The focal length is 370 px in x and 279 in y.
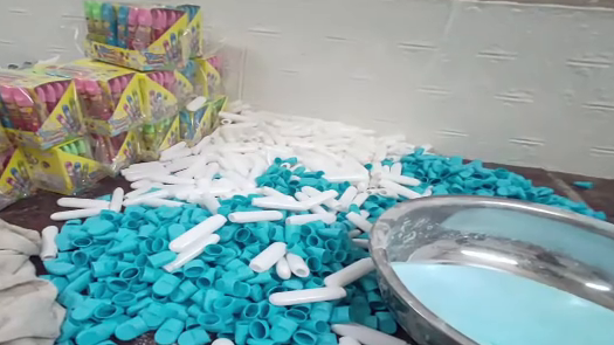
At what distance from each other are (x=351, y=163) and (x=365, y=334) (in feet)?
1.596

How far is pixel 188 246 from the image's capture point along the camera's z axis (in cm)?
40.7

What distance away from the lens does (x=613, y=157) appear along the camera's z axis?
3.321 feet

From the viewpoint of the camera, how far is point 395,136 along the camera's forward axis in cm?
102.1

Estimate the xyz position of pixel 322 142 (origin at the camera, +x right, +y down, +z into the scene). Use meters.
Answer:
(0.028, -0.079, 0.858)

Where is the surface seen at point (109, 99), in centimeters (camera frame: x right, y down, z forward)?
(-31.2, -15.4, 57.8)

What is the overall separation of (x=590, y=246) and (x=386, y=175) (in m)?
0.344

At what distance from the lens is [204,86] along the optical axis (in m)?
0.857

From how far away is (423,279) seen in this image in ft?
1.577

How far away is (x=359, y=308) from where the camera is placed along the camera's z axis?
420mm

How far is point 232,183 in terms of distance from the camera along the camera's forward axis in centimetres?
62.8

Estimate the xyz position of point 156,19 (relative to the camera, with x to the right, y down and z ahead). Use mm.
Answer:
(-239, -311, 621)

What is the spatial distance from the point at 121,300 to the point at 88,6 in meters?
0.640

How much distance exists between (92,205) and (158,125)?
26.7cm

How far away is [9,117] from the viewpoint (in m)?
0.497

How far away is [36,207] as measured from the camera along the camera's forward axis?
52.0 centimetres
